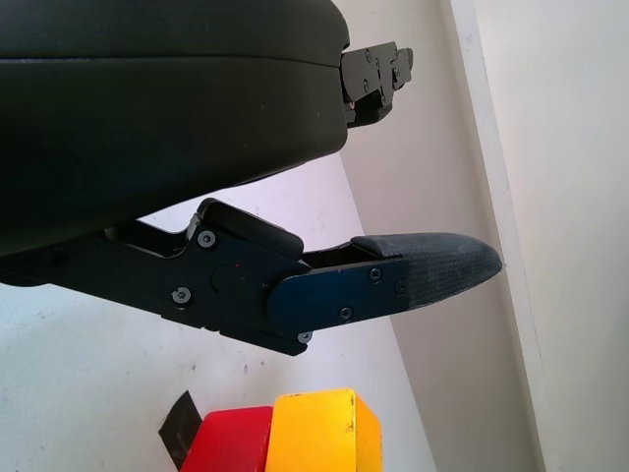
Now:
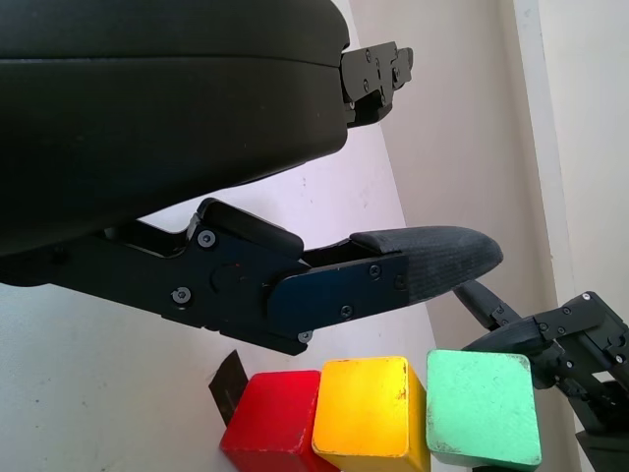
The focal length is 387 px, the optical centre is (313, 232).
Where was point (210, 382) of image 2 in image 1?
[160, 427]
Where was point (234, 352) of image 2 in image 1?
[186, 393]
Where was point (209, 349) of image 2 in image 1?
[161, 393]
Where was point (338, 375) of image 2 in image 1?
[289, 410]
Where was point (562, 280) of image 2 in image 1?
[516, 289]
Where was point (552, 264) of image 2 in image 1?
[506, 272]
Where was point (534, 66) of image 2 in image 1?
[477, 86]
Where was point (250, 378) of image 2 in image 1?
[203, 417]
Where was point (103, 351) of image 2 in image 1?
[39, 412]
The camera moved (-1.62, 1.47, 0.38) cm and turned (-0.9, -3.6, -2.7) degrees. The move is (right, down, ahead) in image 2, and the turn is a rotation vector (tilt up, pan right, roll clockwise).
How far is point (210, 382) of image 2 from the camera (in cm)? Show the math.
In image 1: (160, 427)
Lens distortion: small
Corrected for the turn = (160, 427) rotated by (0.9, 3.6, 2.7) degrees = (180, 408)
Parallax in x = 180 − 210 = -30 px
Pixels from centre = 180 − 313 = -133 px
Depth = (focal length × move right − pixels from centre × move ahead) ÷ parallax = (387 × (-1.62) − (-133) × 0.38) ÷ (-30) = (-626.94 − (-50.54)) ÷ (-30) = -576.4 ÷ (-30) = 19.2 cm
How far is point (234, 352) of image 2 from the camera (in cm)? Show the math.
In image 1: (186, 393)
Lens distortion: small
Corrected for the turn = (186, 393) rotated by (0.9, 3.6, 2.7) degrees = (206, 378)
Parallax in x = 206 − 234 = -28 px
Pixels from centre = 206 − 313 = -107 px
Depth = (focal length × move right − pixels from centre × move ahead) ÷ parallax = (387 × (-1.62) − (-107) × 0.38) ÷ (-28) = (-626.94 − (-40.66)) ÷ (-28) = -586.28 ÷ (-28) = 20.9 cm
